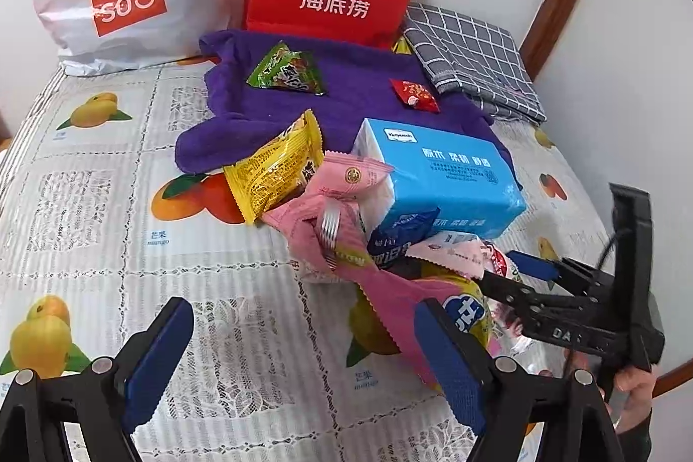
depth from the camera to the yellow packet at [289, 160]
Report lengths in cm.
approx. 21.7 centimeters
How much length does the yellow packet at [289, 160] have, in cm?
approx. 7.9 centimeters
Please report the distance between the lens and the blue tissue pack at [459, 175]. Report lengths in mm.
approx. 224 millimeters
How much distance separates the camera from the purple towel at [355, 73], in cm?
approx. 39.3 centimeters
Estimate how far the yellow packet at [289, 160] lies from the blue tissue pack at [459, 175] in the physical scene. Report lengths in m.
approx. 0.135 meters
